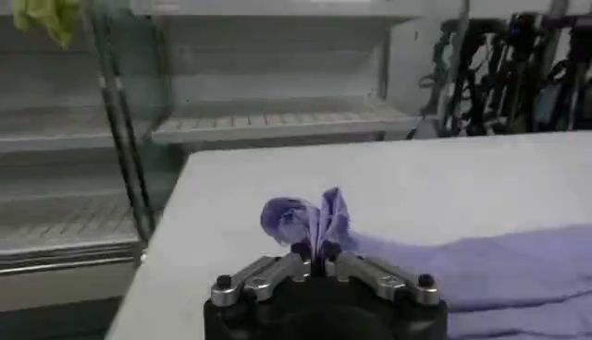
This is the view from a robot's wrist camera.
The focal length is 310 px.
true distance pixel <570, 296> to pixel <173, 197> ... 0.475 m.
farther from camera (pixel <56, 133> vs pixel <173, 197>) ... Pixel <56, 133>.
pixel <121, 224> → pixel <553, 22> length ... 1.965 m.
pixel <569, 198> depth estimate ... 0.452 m.
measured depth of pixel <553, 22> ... 1.327 m.
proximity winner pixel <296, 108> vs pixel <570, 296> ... Pixel <570, 296>.
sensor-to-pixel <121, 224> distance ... 1.109 m.
